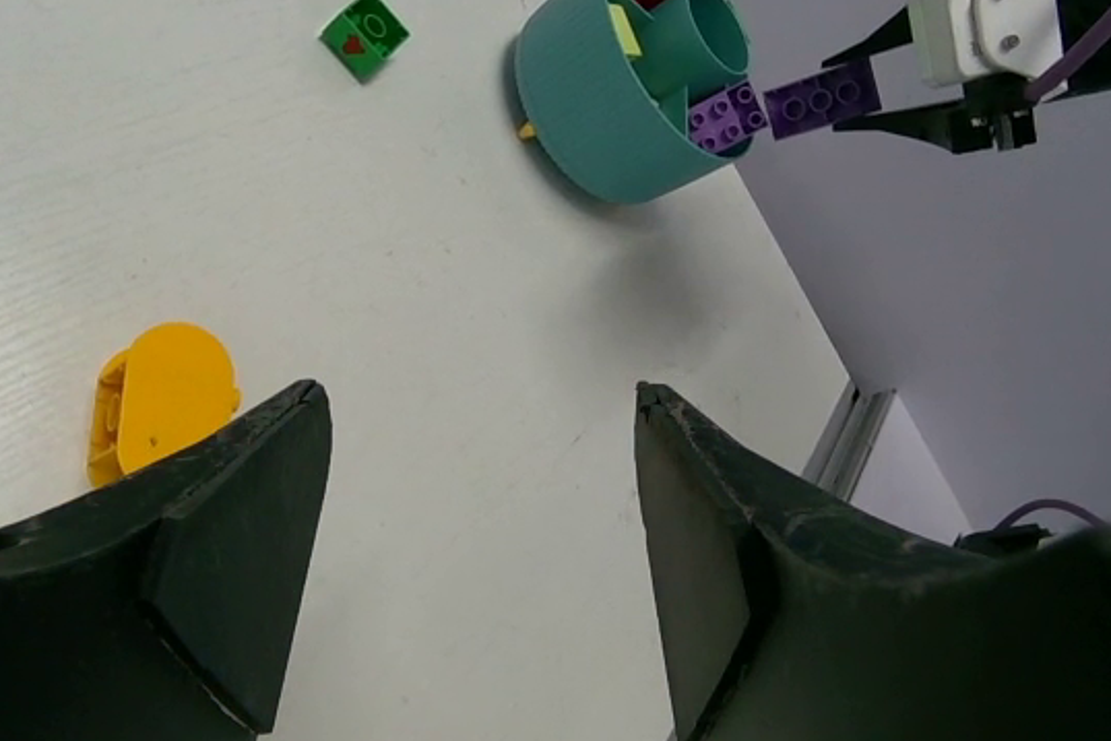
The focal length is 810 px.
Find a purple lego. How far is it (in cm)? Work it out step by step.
Pixel: (843, 93)
Edge pixels: (771, 117), (874, 83)
Apparent size = √((874 − 771)² + (117 − 83)²) = 108 px
Physical size ≈ 6.0 cm
Distance from the camera = focal length × physical size / apparent size = 810 × 6.0 / 108 = 45.0 cm
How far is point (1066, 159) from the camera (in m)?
0.62
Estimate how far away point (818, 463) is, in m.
0.65
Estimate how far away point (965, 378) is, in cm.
73.6
